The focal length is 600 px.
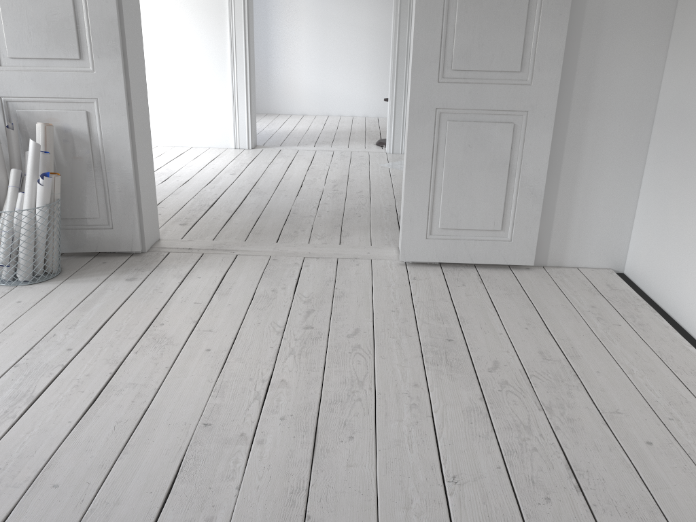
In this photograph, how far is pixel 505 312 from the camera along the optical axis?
2.52 meters

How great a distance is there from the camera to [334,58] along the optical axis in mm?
8263

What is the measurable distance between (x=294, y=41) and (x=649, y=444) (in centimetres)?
753

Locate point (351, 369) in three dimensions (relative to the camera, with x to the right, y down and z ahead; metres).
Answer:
(0.01, 0.38, 2.06)

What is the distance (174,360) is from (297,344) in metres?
0.44

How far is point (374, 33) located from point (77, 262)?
6.26m

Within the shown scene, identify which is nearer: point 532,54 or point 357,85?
point 532,54

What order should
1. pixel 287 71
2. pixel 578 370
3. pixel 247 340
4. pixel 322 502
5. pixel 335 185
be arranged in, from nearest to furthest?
pixel 322 502 < pixel 578 370 < pixel 247 340 < pixel 335 185 < pixel 287 71

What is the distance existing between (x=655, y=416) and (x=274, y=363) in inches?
48.3

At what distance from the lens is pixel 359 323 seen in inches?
94.2

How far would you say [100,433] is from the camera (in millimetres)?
1701

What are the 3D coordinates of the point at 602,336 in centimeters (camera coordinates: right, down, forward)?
(99, 30, 235)

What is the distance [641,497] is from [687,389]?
64 centimetres

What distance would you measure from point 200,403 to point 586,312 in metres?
1.63

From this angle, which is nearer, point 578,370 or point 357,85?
point 578,370

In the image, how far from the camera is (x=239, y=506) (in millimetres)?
1449

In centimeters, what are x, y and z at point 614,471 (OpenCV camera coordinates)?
(71, 57, 161)

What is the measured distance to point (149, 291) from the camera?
2.63 m

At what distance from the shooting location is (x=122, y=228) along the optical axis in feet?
9.79

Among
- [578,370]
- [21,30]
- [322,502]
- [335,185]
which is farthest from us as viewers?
[335,185]

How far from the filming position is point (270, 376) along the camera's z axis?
2.01 metres

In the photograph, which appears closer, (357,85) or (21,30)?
(21,30)

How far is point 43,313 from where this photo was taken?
2.41 meters
